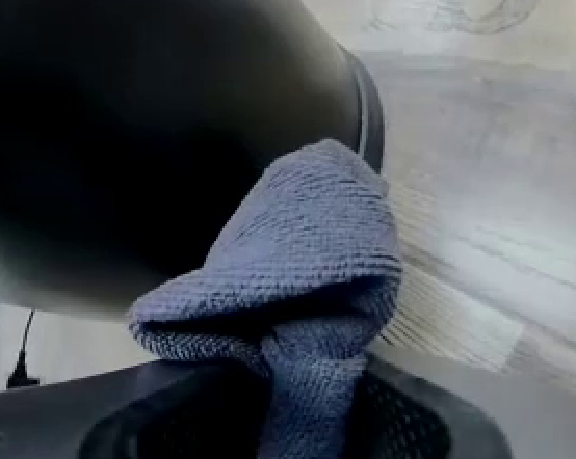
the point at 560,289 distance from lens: 9.0 cm
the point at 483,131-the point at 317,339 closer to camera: the point at 317,339
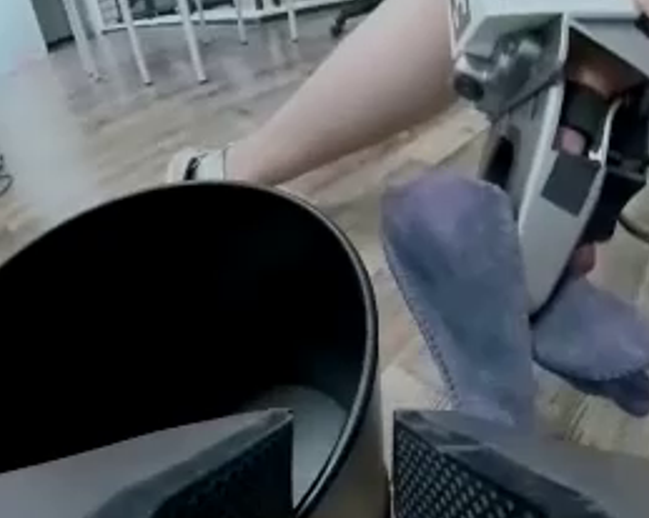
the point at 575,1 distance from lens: 10.9 cm
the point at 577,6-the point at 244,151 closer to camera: the point at 577,6
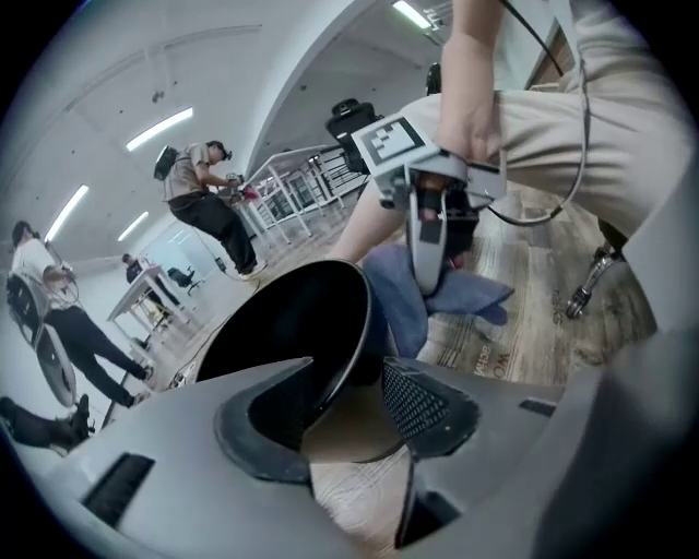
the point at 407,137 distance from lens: 12.1 cm
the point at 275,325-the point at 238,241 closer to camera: the point at 275,325
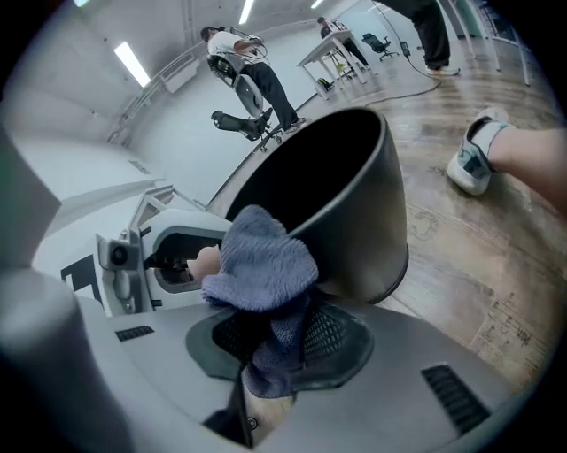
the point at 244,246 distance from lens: 8.1 cm
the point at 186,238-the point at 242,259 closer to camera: the point at 242,259
